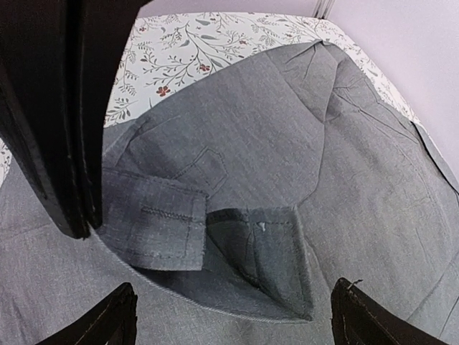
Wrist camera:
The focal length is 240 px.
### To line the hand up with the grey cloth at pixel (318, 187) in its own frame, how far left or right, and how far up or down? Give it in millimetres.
Right by 97 mm / down by 40 mm

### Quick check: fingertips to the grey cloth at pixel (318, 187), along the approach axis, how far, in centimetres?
16.6 cm

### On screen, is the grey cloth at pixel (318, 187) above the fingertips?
Yes

